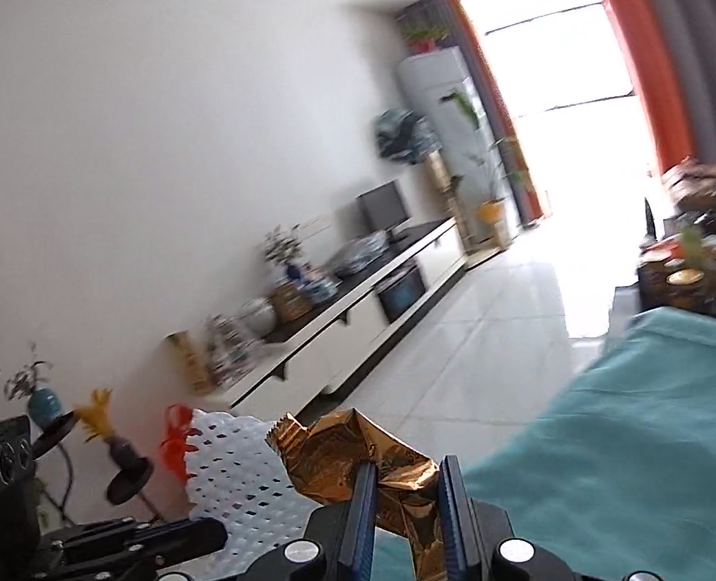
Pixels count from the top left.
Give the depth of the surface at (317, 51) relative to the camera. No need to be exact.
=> 2.6 meters
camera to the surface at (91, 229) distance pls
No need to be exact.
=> 1.5 meters
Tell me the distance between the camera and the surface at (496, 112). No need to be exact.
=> 3.2 meters
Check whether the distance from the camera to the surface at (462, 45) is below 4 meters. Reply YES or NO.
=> YES
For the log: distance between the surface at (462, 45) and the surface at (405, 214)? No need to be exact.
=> 1.7 meters
